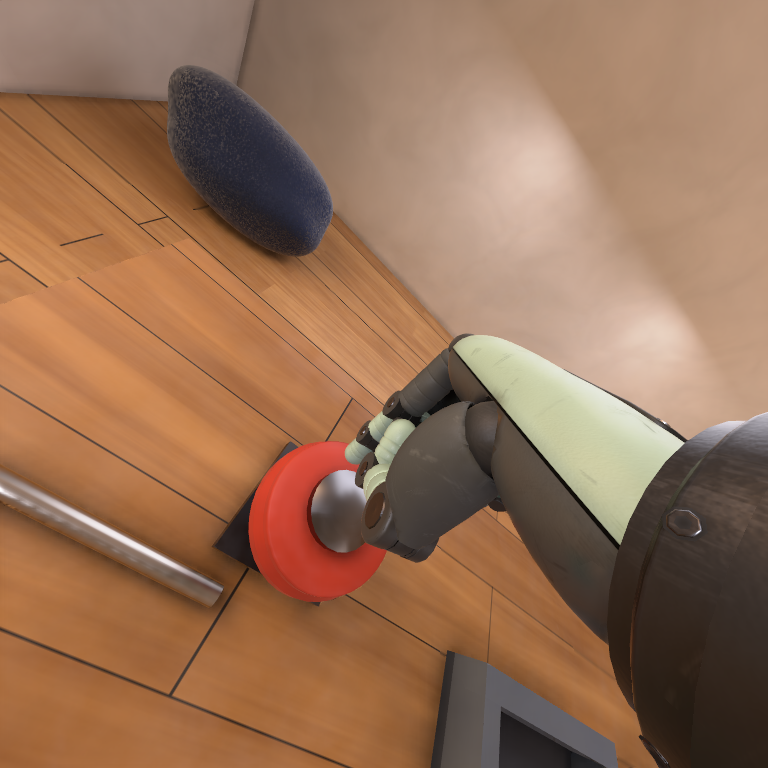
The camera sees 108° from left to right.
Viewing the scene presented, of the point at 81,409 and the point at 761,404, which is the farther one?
the point at 761,404

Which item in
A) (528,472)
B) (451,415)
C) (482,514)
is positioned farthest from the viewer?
(482,514)

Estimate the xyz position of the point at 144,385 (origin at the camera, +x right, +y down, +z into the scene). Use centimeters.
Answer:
(-21.8, 0.1, 25.3)

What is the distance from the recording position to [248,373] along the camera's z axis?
0.318 m

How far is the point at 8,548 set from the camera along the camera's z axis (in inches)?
6.92

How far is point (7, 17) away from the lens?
0.861 metres

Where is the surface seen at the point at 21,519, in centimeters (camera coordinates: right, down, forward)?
(-23.8, 8.9, 18.3)

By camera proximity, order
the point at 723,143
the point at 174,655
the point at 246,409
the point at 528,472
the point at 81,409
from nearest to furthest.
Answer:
the point at 528,472
the point at 174,655
the point at 81,409
the point at 246,409
the point at 723,143

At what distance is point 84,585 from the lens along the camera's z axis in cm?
18.8

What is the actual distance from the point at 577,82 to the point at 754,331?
1.640m

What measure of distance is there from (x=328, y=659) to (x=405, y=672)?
95mm

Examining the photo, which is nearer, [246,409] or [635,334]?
[246,409]

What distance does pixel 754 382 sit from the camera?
1727mm

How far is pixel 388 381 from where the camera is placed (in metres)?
1.559

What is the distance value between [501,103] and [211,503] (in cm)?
194.4

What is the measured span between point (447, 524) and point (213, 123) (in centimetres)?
155.4

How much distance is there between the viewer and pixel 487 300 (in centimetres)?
196.1

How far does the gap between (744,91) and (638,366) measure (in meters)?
1.346

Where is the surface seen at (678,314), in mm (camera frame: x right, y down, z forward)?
(1726, -407, 1634)

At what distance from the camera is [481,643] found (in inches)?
14.18

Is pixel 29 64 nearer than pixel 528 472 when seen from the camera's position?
No

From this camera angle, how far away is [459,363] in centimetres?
10.3

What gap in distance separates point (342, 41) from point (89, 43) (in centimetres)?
104.6
